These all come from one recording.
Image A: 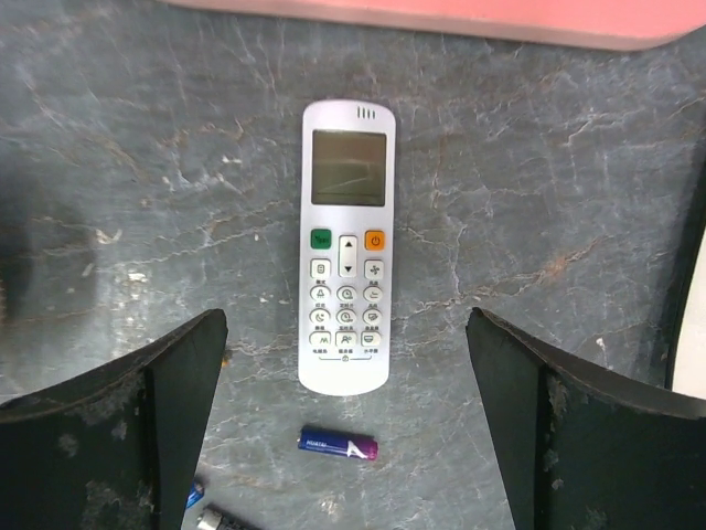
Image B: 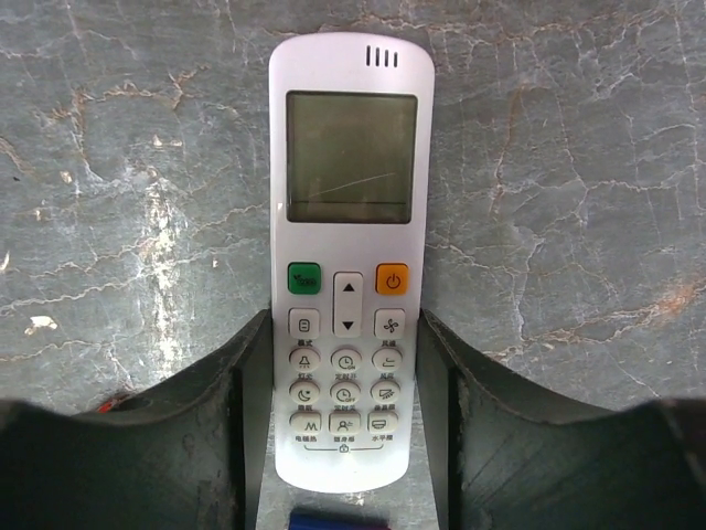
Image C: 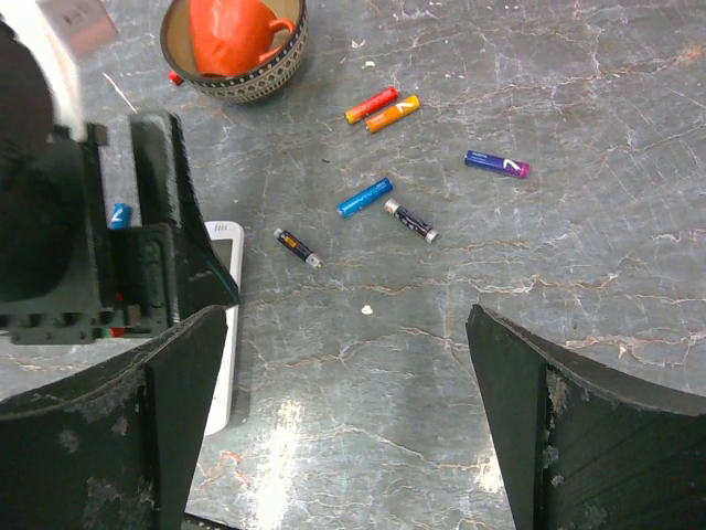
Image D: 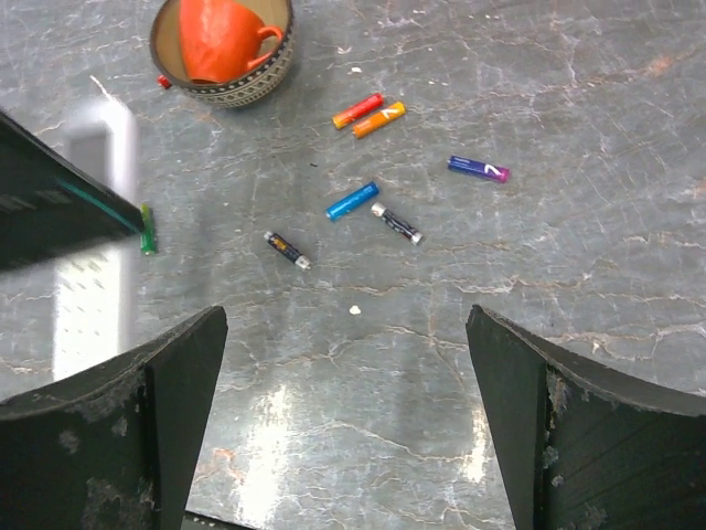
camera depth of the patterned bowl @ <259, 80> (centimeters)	31
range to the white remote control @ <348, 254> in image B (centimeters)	13
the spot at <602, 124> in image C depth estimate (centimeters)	30
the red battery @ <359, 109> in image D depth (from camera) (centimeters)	34
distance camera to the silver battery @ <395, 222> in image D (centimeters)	31
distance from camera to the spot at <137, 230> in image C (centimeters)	19
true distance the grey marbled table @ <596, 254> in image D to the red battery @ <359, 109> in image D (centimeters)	20
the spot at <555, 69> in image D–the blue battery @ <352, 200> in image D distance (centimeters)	19
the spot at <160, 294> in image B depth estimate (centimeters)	15
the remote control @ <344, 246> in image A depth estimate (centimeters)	21
